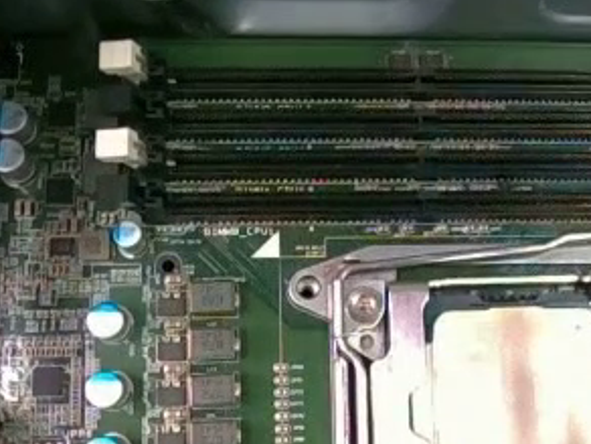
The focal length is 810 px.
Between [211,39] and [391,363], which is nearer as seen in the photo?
[391,363]

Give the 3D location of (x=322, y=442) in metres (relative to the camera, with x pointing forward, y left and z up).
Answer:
(0.178, -0.006, -0.050)

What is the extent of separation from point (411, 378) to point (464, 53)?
8.2 centimetres

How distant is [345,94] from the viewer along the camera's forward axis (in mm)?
196

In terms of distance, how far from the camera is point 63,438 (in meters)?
0.178

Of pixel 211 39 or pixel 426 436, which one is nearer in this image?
pixel 426 436

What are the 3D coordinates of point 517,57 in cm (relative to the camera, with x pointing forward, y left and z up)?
(20.2, -5.6, 4.1)

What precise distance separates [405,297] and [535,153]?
0.160ft

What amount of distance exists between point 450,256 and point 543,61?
5.7 centimetres

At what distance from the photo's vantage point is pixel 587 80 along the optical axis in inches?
7.78

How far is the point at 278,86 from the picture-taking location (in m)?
0.195

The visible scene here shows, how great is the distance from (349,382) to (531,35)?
0.099 metres

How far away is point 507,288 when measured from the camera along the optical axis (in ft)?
0.603

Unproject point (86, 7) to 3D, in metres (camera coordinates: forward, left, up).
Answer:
(0.192, 0.047, 0.048)

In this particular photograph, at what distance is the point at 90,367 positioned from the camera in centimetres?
18.2

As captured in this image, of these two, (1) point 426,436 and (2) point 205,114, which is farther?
(2) point 205,114

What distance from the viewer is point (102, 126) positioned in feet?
0.624

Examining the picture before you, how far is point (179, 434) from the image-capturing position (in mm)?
177

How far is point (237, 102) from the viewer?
0.648 feet

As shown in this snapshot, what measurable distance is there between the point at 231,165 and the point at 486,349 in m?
0.072

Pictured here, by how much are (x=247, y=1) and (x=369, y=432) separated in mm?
103
